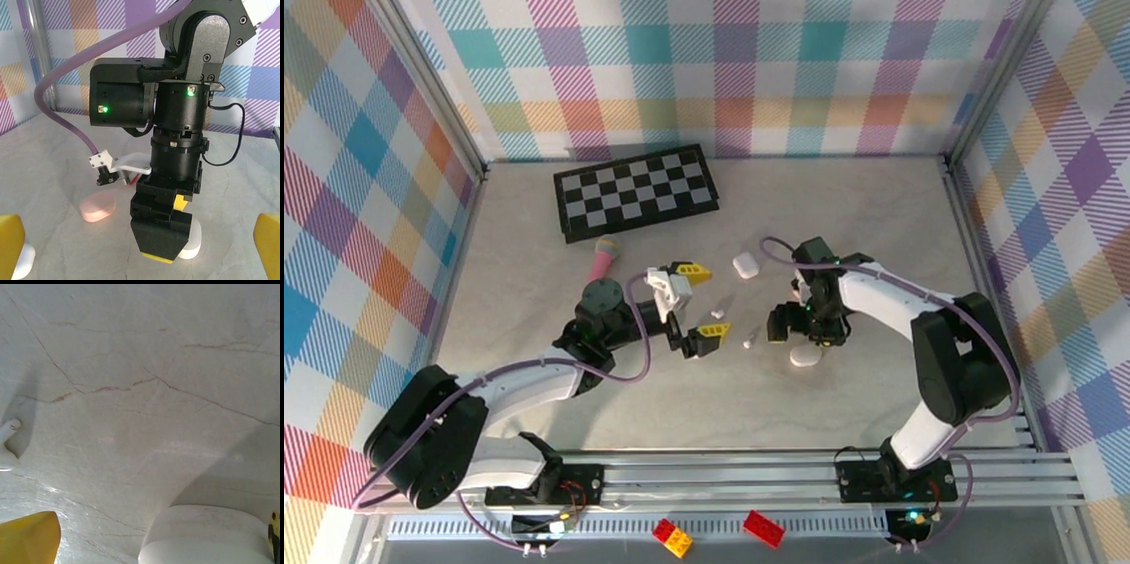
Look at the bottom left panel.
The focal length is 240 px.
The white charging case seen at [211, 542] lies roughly 21 millimetres from the fingertips.
